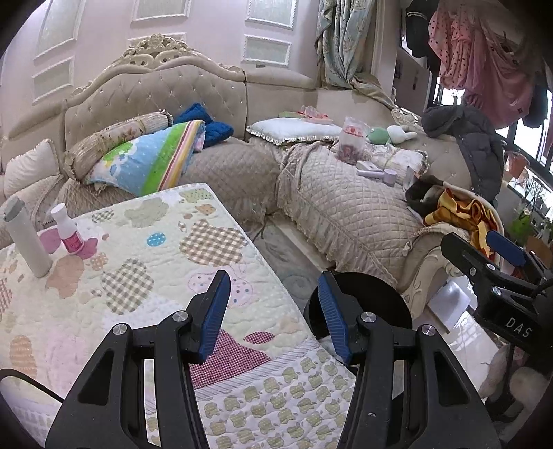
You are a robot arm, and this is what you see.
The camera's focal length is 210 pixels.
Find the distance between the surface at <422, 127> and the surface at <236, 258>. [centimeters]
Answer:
~145.4 centimeters
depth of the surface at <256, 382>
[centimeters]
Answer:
~20.4 centimeters
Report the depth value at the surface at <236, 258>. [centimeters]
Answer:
~37.1 centimeters
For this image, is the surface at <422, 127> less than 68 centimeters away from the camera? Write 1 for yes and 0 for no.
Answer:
0
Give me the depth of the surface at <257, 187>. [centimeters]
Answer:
~119.0 centimeters
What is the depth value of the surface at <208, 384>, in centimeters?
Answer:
~19.4 centimeters
